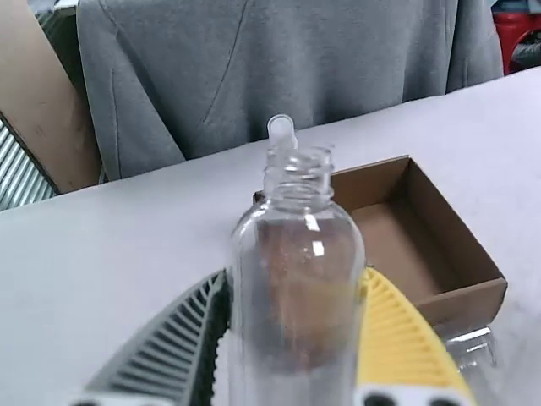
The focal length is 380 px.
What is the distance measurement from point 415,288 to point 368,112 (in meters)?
0.287

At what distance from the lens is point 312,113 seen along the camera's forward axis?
0.527m

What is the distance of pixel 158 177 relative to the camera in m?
0.498

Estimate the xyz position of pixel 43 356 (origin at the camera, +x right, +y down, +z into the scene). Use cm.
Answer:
(-19.9, 12.9, 33.2)

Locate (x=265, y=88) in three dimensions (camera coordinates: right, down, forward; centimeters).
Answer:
(-0.8, -15.2, 48.4)

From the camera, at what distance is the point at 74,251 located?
0.427 meters

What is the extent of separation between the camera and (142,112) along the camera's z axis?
470 millimetres

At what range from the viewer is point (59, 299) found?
37.8 cm

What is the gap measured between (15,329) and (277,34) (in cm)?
40.9

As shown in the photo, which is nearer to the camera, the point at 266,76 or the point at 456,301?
the point at 456,301

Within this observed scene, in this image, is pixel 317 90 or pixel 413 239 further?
pixel 317 90

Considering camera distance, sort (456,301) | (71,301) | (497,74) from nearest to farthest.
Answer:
(456,301) → (71,301) → (497,74)

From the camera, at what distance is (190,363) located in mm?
83

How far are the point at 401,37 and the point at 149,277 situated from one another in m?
0.406

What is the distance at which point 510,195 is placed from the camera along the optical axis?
1.213 feet

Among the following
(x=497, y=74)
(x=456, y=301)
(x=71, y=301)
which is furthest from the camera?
(x=497, y=74)

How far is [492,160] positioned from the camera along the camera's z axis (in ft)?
1.345

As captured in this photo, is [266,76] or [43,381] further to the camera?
[266,76]

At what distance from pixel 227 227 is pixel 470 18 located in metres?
0.380

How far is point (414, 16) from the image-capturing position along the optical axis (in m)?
0.461

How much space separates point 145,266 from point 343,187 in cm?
21.6

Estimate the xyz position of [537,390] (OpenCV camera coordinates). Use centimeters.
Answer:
(17.9, 12.3, 25.5)

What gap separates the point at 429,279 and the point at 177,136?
14.10 inches
